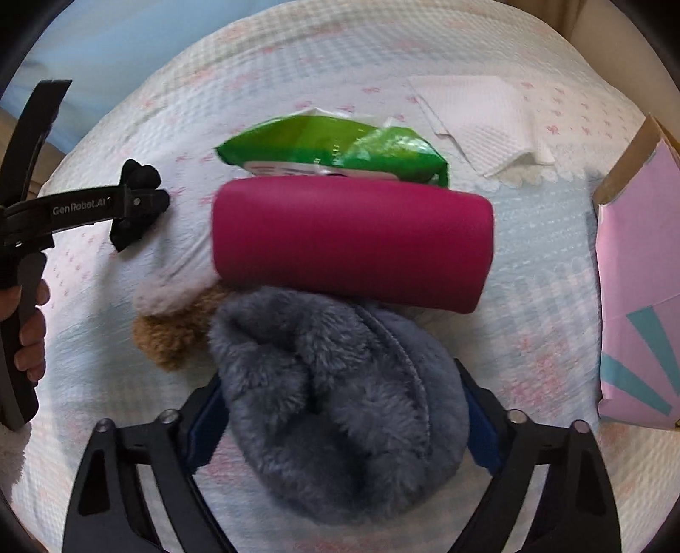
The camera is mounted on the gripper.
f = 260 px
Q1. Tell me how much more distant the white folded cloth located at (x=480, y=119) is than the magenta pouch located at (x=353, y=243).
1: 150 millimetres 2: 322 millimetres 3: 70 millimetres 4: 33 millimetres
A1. 3

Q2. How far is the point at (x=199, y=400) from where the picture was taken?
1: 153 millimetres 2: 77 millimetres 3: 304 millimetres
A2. 2

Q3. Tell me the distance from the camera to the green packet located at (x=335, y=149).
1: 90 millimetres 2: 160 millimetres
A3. 1

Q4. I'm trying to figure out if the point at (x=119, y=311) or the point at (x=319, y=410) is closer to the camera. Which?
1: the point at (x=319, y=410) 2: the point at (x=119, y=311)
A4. 1

